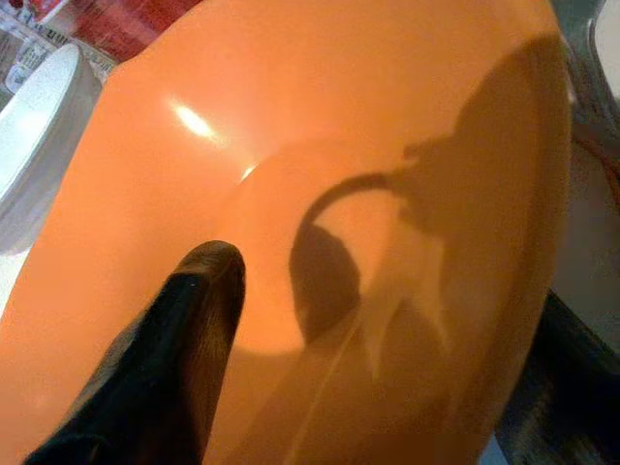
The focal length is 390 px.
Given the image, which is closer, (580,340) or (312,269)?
(580,340)

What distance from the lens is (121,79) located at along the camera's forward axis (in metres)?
0.17

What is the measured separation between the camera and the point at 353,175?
13.8 cm

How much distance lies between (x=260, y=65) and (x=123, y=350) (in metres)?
0.13

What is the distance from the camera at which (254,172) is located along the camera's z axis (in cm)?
16.8

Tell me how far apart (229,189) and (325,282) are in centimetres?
6.7

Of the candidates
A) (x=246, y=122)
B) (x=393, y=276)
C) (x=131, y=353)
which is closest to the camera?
(x=131, y=353)

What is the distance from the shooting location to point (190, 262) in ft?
0.28

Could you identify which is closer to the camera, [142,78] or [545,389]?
[545,389]

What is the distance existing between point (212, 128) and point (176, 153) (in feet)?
0.07

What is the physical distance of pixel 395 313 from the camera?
10.4 centimetres

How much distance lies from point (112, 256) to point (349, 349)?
0.384 ft

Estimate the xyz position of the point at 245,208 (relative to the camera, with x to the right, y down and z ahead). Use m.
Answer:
(-0.027, -0.008, 0.164)

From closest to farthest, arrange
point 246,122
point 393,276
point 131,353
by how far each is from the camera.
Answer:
point 131,353 < point 393,276 < point 246,122

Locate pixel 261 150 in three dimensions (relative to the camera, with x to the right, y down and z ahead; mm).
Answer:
(-21, -33, 168)

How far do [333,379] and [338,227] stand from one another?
5.0 cm

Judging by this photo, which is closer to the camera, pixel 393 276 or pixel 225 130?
pixel 393 276

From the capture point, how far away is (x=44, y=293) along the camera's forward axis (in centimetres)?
16.1

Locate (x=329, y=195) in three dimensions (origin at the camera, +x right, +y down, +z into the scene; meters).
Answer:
(0.007, -0.011, 0.141)

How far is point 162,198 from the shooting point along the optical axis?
0.586 ft

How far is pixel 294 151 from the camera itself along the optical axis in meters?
0.16

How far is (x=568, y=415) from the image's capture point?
6.1cm

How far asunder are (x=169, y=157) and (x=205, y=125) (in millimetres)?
22
